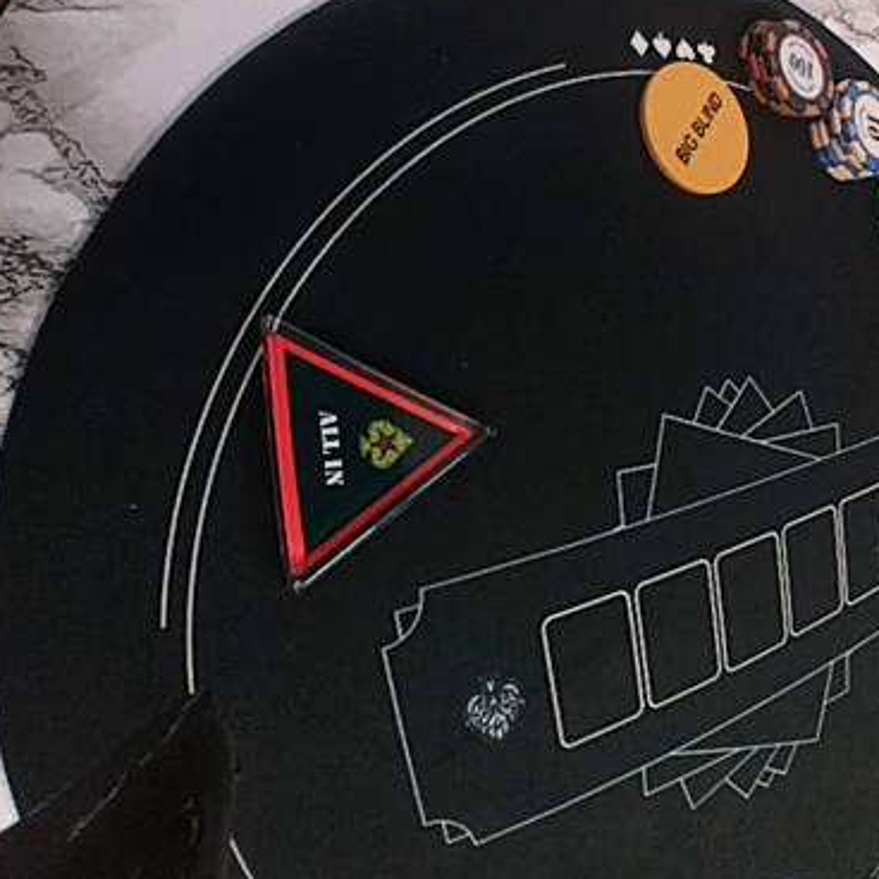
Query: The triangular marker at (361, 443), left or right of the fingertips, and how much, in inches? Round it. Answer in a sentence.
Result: Seen from the wrist camera, the triangular marker at (361, 443) is offset from the fingertips by 2 inches to the left.
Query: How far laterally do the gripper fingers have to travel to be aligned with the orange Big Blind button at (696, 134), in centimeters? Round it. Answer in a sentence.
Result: To line the gripper up with the orange Big Blind button at (696, 134), it needs to move 5 centimeters to the right.
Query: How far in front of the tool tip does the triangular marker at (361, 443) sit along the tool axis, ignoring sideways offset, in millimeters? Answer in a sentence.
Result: Looking down the gripper's axis, the fingertips are behind the triangular marker at (361, 443) by 110 millimeters.
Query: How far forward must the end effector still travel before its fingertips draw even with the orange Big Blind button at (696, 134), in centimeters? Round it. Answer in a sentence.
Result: Looking down the gripper's axis, the fingertips are behind the orange Big Blind button at (696, 134) by 22 centimeters.
